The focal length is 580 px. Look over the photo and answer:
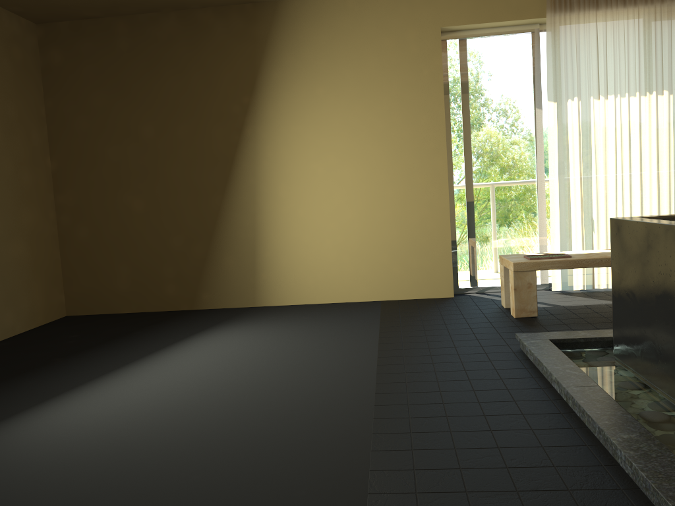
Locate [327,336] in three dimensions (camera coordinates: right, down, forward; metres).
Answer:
(-0.07, 0.63, 3.99)

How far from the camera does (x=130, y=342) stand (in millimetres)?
4198

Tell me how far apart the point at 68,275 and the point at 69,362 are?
192 cm

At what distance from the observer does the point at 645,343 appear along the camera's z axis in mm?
2577

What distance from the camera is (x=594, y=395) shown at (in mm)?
2348

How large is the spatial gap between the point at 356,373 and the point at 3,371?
223cm

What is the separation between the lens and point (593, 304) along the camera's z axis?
445 centimetres

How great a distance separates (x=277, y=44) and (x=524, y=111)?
223 centimetres

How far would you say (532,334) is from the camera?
133 inches

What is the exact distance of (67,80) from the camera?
17.3 ft

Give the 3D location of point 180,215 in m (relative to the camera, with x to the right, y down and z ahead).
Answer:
(-1.41, -0.26, 5.28)

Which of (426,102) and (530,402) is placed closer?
(530,402)

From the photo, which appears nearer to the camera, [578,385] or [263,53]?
[578,385]

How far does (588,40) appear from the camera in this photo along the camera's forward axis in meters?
4.81

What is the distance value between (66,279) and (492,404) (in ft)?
14.2

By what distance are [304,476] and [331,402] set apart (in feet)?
2.35

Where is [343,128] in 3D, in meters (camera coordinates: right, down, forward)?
(0.05, -1.00, 5.09)

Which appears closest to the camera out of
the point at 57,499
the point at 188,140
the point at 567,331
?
the point at 57,499

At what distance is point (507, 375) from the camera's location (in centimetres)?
292

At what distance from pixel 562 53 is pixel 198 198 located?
3354mm

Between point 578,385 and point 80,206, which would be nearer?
point 578,385

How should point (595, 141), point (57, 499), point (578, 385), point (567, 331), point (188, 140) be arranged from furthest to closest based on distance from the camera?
point (188, 140), point (595, 141), point (567, 331), point (578, 385), point (57, 499)

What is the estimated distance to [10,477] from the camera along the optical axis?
2.14 metres
